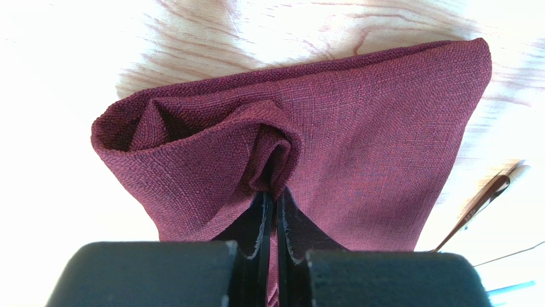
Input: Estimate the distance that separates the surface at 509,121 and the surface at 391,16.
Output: Somewhere around 13.2 centimetres.
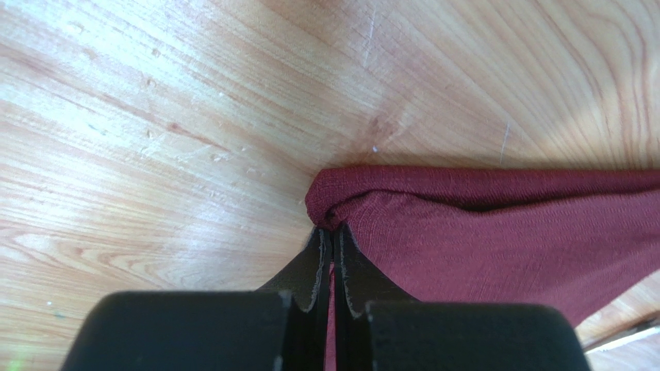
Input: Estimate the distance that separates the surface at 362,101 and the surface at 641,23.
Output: Somewhere around 9.4 centimetres.
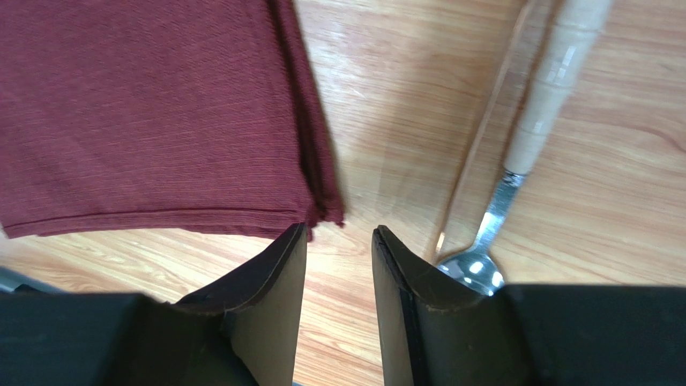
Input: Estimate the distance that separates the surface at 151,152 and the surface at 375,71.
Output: Somewhere around 12.5 centimetres.
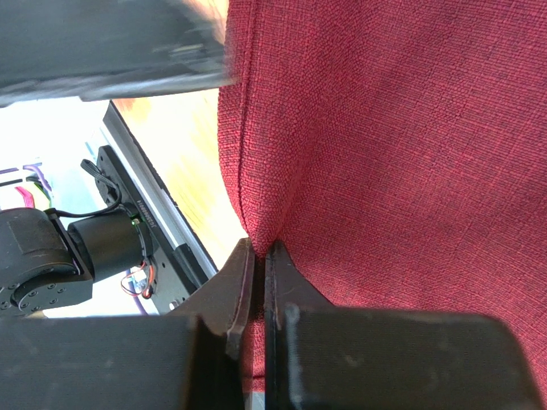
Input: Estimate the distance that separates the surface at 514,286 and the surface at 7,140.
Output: Somewhere around 67.6 centimetres.
